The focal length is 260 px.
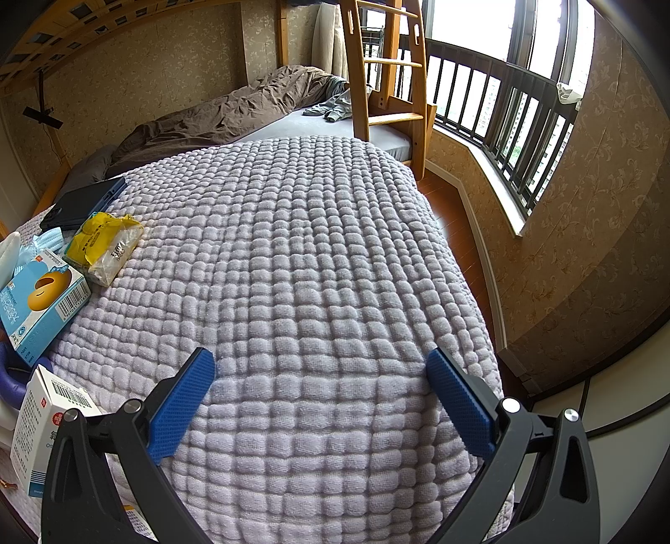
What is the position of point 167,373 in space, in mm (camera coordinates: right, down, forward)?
(-72, 42, 97)

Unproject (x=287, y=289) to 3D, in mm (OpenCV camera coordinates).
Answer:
(-18, 4, 124)

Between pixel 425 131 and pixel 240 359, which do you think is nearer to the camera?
pixel 240 359

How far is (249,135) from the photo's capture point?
1163 millimetres

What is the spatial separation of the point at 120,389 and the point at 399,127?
4.688 ft

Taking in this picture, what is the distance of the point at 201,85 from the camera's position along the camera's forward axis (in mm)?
1492

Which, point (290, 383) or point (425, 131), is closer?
point (290, 383)

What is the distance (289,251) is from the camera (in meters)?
0.138

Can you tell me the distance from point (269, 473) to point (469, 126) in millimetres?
1981

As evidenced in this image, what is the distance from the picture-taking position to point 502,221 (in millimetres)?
955

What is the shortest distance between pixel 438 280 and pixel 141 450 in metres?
0.143

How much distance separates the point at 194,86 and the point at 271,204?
89.70 inches

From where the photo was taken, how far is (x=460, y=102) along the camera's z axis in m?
1.266

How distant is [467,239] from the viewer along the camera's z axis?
4.144 ft

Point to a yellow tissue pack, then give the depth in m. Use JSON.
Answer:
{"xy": [107, 247], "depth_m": 0.125}

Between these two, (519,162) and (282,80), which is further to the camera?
(282,80)

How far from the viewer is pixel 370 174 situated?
184 mm

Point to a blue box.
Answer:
(40, 297)

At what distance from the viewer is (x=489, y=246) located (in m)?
1.083
